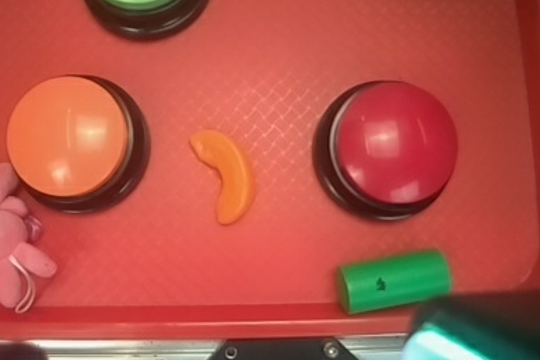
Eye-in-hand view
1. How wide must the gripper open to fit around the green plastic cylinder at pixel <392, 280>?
Roughly 29mm.
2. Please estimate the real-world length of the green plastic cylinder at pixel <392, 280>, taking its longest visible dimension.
66mm, roughly.
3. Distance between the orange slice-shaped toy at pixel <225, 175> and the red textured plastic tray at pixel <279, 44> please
Somewhere around 96mm.
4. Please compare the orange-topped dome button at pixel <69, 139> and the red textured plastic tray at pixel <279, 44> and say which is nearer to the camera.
It's the orange-topped dome button.
